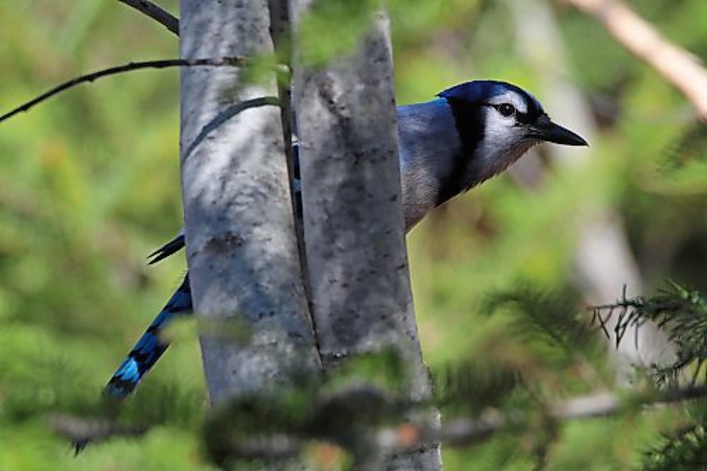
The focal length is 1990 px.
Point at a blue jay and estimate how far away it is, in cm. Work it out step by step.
Location: (429, 174)
Edge pixels: (106, 386), (535, 102)
Size in pixels = √((535 - 106)² + (386 - 102)²) = 514 px
Actual size ≈ 22.8 cm
Distance from the camera = focal length × actual size / size in pixels = 1990 × 22.8 / 514 = 88.3 cm
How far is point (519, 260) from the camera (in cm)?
107.9
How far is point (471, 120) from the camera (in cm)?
89.8
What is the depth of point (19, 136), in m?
1.010
